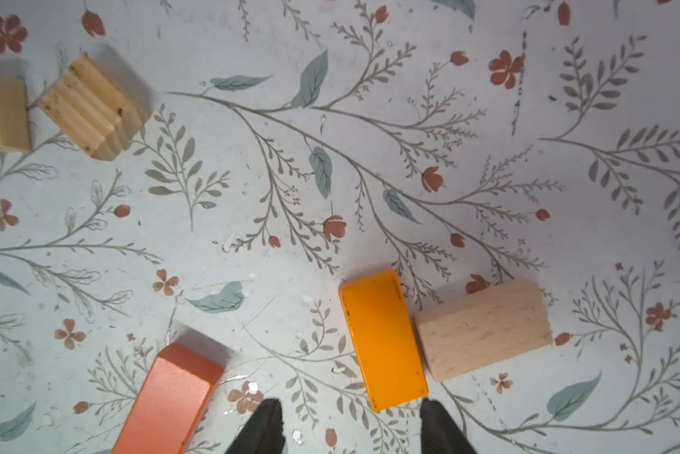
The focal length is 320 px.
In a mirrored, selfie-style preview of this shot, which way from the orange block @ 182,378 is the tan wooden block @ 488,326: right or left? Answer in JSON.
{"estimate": "left"}
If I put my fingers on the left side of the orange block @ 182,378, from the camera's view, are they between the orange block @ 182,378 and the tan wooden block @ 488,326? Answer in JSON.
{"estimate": "no"}
